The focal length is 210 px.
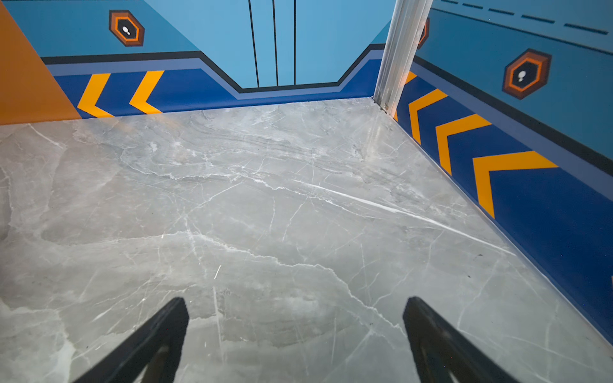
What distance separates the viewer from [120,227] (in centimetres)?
21.6

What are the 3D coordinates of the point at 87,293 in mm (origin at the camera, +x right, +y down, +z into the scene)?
(-173, 81, 173)

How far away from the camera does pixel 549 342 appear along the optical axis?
15.5 cm

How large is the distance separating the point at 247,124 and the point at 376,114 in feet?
0.738

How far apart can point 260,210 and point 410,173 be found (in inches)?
7.63

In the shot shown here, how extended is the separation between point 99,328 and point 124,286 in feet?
0.093

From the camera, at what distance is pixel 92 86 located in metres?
0.360

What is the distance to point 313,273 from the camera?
187mm

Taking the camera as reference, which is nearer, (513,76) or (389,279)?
(389,279)

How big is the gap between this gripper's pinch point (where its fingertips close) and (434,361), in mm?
55

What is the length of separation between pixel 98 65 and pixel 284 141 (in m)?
0.324

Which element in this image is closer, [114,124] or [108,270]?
[108,270]

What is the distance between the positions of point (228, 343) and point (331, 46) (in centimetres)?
43.1

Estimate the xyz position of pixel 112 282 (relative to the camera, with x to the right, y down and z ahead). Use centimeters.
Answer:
(-15.8, 7.5, 17.9)

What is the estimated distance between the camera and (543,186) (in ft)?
0.755

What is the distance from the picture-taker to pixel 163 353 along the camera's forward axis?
76 millimetres

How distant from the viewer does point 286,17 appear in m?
0.352

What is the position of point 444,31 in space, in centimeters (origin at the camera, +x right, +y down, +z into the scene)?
(21.2, -21.4, 31.7)

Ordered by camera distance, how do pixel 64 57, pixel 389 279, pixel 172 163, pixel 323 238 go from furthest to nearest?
pixel 64 57 > pixel 172 163 > pixel 323 238 > pixel 389 279

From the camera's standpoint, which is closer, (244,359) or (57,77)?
(244,359)

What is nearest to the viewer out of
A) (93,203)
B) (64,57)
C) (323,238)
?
(323,238)

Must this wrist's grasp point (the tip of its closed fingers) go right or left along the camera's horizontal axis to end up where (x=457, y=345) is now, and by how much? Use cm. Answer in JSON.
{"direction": "right", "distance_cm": 5.1}

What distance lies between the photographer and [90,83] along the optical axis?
0.357 metres

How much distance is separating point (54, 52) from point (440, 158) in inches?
24.52

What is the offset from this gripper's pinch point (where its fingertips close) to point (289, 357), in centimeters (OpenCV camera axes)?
(-0.7, 6.0, 5.3)

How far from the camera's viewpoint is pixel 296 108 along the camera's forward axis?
39.0cm

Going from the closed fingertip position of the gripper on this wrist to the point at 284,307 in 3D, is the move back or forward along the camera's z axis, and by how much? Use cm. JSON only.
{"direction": "forward", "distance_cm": 7.5}
